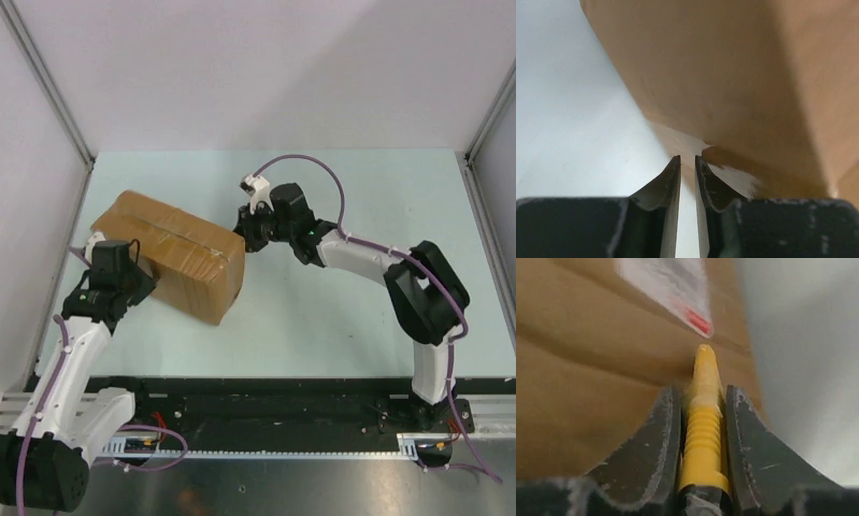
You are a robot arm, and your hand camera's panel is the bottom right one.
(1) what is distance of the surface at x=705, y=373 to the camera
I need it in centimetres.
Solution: 14.0cm
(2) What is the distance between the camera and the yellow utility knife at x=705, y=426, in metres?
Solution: 0.113m
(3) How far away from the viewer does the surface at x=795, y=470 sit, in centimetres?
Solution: 8.4cm
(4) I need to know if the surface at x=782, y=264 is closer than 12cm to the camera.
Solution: no
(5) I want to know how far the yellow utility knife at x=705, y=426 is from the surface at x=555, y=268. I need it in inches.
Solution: 2.4in
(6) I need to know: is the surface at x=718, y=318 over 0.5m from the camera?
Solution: no
